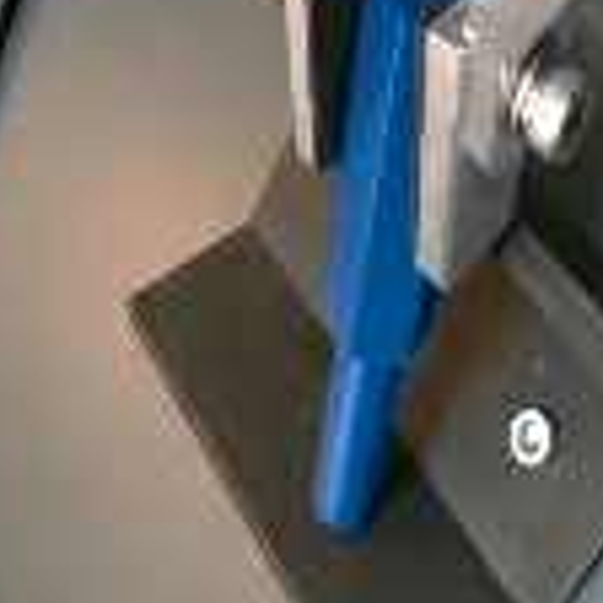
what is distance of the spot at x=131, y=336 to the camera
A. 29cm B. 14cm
A. 29cm
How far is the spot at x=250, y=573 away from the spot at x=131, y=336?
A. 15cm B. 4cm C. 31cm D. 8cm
D. 8cm
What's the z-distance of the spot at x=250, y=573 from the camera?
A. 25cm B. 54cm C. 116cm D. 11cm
A. 25cm
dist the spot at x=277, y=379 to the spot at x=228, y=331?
2cm
